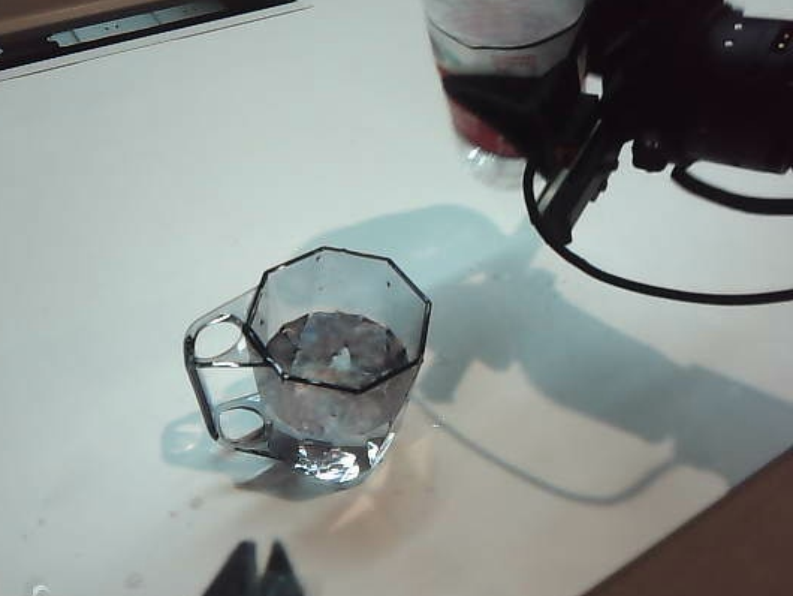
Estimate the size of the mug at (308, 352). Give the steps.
True span ≈ 9.7 cm
Opposite edges: (205, 314), (409, 390)
Span in the image = √((409 − 205)² + (390 − 314)²) = 218 px
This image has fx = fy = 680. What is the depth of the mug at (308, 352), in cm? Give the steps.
Depth = focal length × true span / span in the image = 680 × 9.7 / 218 = 30.3 cm
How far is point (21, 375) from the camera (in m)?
0.39
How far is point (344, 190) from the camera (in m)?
0.50
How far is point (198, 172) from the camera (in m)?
0.51
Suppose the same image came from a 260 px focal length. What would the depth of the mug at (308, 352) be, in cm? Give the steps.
Depth = focal length × true span / span in the image = 260 × 9.7 / 218 = 11.6 cm
